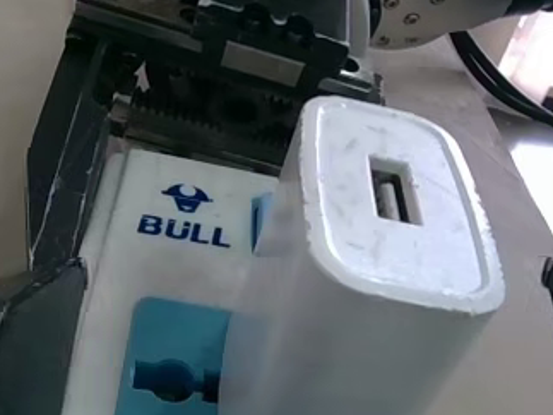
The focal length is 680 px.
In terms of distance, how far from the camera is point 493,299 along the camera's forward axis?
8.2 centimetres

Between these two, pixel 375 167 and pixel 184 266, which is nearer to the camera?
pixel 375 167

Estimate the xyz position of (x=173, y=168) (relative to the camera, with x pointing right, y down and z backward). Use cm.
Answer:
(-2.4, -0.9, -15.9)

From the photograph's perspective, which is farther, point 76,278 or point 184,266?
point 184,266

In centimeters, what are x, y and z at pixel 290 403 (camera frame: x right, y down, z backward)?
(0.2, 2.7, -9.0)

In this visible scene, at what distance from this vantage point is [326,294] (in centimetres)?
8.0

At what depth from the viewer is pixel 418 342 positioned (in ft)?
0.272

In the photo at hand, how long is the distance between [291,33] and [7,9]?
13.4 centimetres

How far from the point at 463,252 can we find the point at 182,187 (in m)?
0.082

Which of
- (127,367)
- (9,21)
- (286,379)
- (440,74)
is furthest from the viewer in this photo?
(440,74)

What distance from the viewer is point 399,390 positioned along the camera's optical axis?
88mm

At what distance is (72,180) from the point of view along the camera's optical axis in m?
0.142

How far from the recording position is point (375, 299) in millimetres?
79

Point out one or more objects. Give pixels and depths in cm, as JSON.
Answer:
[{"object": "white charger", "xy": [362, 297], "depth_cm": 7.9}]

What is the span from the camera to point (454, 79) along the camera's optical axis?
301 mm

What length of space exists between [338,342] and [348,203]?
1.9cm

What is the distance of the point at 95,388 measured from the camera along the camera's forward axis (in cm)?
10.9
